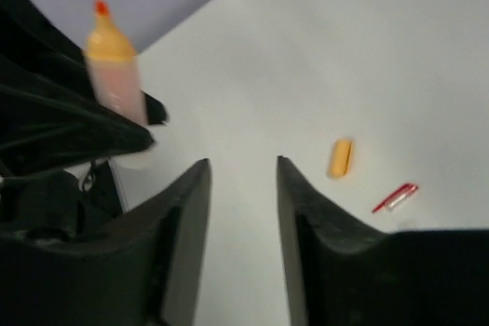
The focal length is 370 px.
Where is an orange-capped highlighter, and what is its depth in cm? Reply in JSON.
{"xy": [110, 54], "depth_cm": 16.9}
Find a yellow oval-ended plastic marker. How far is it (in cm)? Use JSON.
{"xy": [342, 156], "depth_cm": 39.4}
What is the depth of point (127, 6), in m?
0.59
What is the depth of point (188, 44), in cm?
59.4
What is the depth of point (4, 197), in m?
0.38
